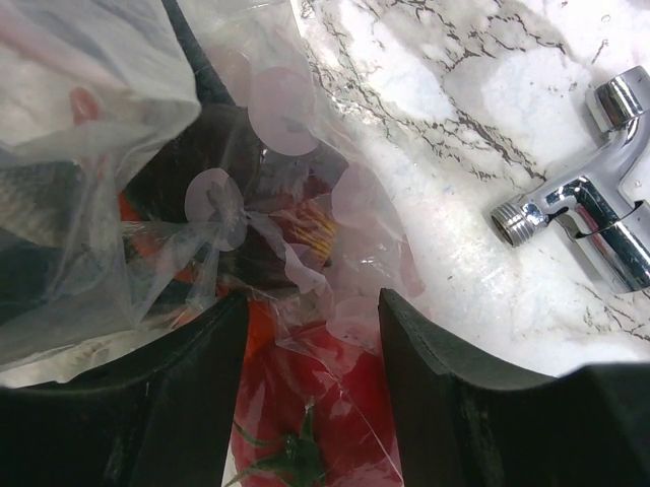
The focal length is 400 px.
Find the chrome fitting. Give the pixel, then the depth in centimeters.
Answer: (579,203), 16 centimeters
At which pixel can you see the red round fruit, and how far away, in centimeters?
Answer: (325,406), 13 centimeters
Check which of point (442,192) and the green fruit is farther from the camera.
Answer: not visible
